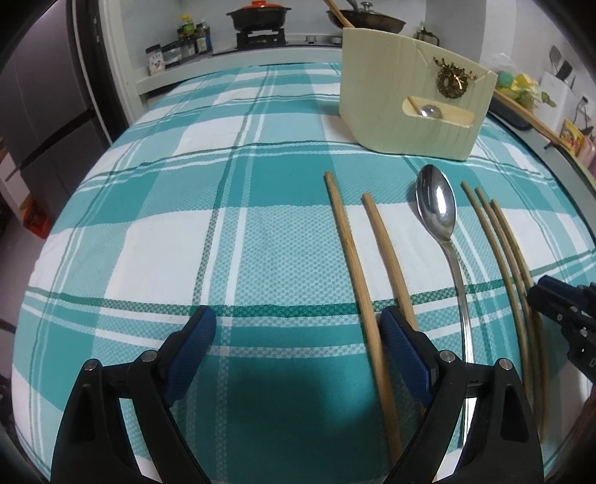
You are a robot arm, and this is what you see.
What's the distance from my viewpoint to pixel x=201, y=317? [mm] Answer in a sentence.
The distance from the camera to pixel x=201, y=317 is 98 mm.

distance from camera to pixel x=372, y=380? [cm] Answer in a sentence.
From where the picture was taken, pixel x=372, y=380 is about 9.4 cm away.

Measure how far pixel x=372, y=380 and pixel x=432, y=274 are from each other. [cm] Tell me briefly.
Straight-line distance, pixel x=372, y=380 to pixel x=432, y=274: 7.5 cm.

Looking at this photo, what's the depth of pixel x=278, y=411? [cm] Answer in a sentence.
Relative to the camera, pixel x=278, y=411 sits at a depth of 8.7 cm.

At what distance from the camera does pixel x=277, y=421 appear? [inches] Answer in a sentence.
Pixel x=277, y=421 appears at a camera distance of 3.3 in.

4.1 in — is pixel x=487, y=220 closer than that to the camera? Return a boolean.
false

